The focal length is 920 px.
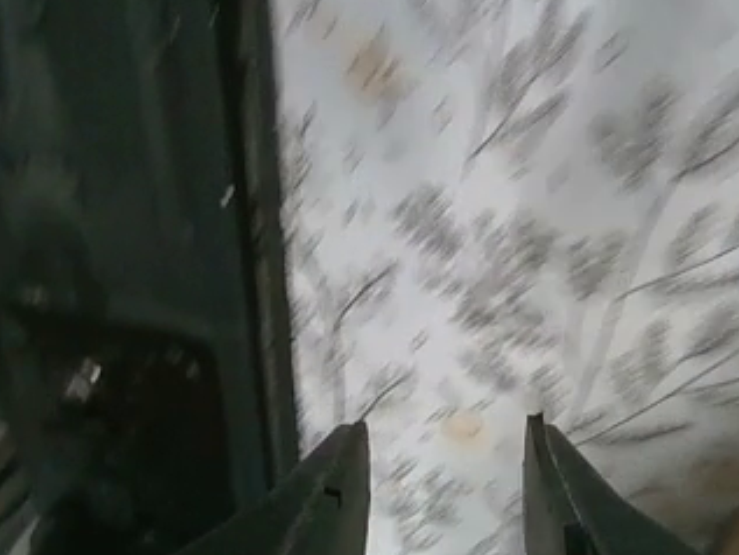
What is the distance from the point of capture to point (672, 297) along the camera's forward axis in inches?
7.78

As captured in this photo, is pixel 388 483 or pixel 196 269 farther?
pixel 388 483

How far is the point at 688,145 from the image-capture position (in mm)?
178

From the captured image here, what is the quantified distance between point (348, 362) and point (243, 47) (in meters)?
0.08

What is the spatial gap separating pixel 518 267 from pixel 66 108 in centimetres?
11.2

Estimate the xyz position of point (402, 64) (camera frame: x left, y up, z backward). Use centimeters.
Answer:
(-0.7, 4.3, -18.7)

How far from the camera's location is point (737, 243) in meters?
0.19

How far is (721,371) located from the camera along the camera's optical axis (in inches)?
8.05

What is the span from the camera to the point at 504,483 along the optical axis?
246mm

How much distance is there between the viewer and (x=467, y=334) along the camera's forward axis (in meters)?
0.22

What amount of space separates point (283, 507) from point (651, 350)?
128 millimetres

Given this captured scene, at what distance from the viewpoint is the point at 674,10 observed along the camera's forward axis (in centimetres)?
16.5

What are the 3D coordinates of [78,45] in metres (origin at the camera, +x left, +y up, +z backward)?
(0.064, 0.051, -0.211)

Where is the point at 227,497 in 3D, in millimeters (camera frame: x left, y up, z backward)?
(43, -67, -281)

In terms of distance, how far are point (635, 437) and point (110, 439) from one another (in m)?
0.16

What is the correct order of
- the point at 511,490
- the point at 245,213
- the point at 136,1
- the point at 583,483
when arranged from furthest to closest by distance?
the point at 511,490, the point at 245,213, the point at 136,1, the point at 583,483

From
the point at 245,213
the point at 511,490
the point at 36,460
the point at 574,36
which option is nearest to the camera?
the point at 574,36

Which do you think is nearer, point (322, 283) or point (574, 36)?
point (574, 36)

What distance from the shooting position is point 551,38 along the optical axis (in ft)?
0.57

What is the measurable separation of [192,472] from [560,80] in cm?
16.8

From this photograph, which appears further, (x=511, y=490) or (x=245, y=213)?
(x=511, y=490)

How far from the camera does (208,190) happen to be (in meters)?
0.22

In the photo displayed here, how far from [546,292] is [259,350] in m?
0.08
